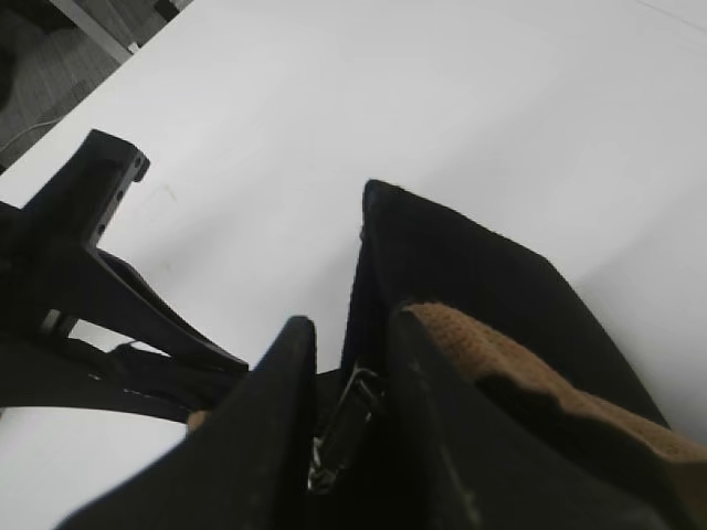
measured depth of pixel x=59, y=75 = 205.1cm.
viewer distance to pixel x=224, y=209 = 47.7cm.
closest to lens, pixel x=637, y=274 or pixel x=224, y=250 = Pixel x=637, y=274.
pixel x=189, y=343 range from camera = 21.2cm.
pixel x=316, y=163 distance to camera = 44.7cm.
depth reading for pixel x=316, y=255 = 41.3cm.
